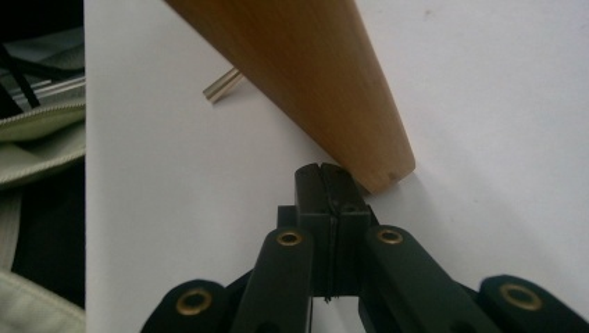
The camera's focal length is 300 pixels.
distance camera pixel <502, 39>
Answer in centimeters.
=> Somewhere near 16.6 cm.
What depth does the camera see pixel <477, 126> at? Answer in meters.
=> Roughly 0.139 m from the viewpoint.
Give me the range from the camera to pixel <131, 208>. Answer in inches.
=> Roughly 5.1 in from the viewpoint.
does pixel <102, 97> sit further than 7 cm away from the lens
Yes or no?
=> Yes
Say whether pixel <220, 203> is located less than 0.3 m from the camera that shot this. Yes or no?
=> Yes
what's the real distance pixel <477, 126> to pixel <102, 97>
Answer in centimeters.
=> About 19.3 cm apart.
